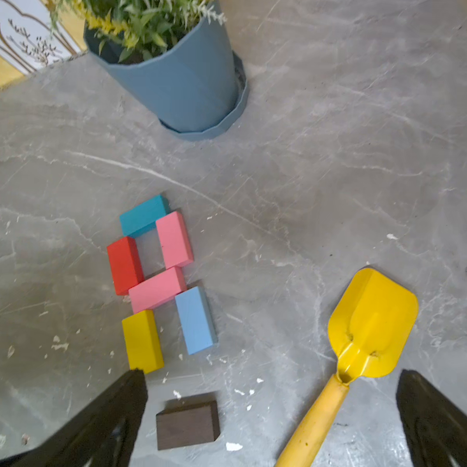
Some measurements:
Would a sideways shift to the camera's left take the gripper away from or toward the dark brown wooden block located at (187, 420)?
toward

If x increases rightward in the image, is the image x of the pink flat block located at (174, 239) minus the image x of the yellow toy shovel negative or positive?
negative

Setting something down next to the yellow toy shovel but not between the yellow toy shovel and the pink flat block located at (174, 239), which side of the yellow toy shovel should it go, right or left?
right

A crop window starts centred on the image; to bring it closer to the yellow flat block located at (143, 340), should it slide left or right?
left

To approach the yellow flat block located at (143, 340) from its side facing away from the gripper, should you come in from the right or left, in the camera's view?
left

